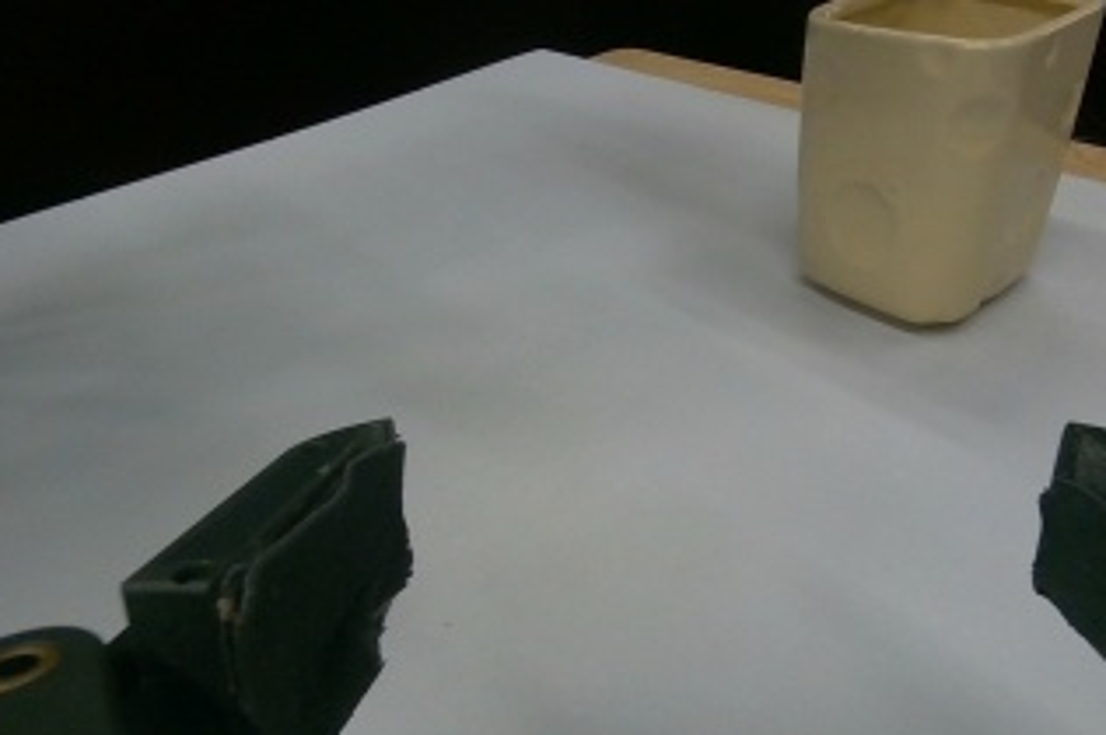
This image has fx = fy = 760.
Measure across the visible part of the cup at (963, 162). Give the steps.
Physical span ≈ 9.5 cm
Opposite edges: (799, 162), (1058, 162)
Span in pixels = 1058 − 799 = 259 px
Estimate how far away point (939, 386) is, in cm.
27.8
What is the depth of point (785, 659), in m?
0.199
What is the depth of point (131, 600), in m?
0.061
